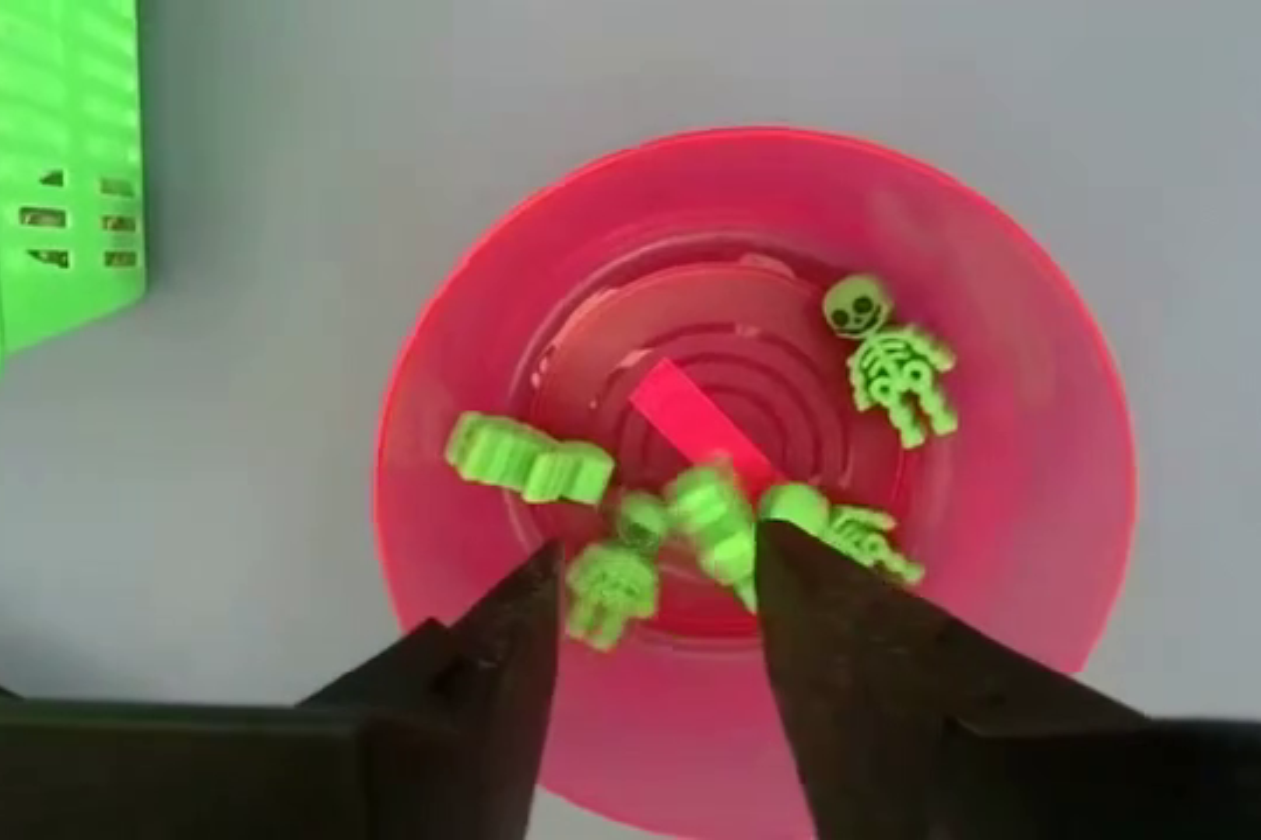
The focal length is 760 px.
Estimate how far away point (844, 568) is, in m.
0.086
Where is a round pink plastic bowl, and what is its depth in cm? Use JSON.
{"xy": [671, 257], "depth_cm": 15.0}
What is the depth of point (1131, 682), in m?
0.168
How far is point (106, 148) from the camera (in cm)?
14.4
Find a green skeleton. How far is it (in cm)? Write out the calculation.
Location: (900, 360)
Endpoints: (868, 277), (925, 437)
Apparent size = sqrt((925 - 868)^2 + (437 - 277)^2) = 170 px
Real size ≈ 3.2 cm
Depth = focal length * real size / apparent size = 760 * 3.2 / 170 = 14.3 cm
